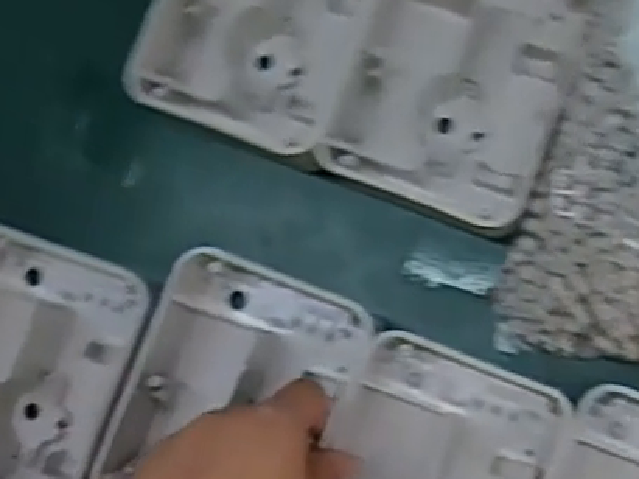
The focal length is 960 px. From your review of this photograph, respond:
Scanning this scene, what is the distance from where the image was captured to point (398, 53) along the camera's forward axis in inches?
18.69

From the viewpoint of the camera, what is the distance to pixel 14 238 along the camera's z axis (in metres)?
0.501

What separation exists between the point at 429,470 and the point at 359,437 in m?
0.037

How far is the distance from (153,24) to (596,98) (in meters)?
0.222

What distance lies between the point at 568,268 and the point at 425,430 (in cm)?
11.0

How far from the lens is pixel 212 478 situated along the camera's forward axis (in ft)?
1.190

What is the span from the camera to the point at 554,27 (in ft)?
1.545

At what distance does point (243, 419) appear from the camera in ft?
1.242

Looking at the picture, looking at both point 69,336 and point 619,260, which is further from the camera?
point 69,336

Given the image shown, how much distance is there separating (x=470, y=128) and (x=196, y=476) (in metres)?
0.213

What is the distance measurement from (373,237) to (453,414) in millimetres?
97

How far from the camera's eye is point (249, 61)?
50.5cm

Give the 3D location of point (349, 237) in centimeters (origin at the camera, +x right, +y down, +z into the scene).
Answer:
(1.6, -0.1, 49.0)

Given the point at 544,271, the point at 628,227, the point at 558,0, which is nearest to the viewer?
the point at 628,227

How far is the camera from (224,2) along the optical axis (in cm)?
50.2

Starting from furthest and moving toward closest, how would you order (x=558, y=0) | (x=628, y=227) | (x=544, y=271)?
1. (x=558, y=0)
2. (x=544, y=271)
3. (x=628, y=227)

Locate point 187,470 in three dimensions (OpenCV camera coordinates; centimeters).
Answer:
(-4.9, 8.7, 37.1)

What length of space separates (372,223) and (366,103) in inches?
2.30

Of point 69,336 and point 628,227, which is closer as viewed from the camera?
point 628,227

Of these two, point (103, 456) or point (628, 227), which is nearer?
point (628, 227)

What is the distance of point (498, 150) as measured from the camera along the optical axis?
0.467 metres

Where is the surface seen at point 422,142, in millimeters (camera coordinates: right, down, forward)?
(51, -47, 473)

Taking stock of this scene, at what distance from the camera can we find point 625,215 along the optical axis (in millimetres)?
380
